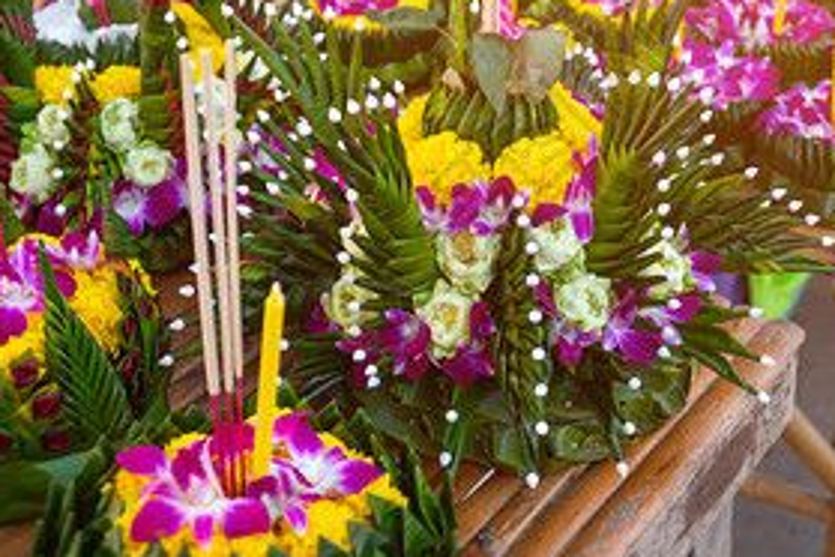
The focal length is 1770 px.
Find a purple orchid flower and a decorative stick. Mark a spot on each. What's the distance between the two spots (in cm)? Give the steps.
Purple orchid flower: at (190, 498), depth ≈ 76.5 cm
Decorative stick: at (219, 250), depth ≈ 71.7 cm
Difference in the image plane ≈ 11.1 cm
Depth difference = 76.5 − 71.7 = 4.8 cm
Distance = √(difference in the image plane² + depth difference²) = √(11.1² + 4.8²) = 12.1 cm
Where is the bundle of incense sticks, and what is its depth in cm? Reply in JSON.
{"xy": [216, 247], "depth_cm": 72.2}
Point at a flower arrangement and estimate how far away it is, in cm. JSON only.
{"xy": [504, 247], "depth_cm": 85.9}
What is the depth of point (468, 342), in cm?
86.1
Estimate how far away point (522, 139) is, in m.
0.880
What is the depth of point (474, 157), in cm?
87.1
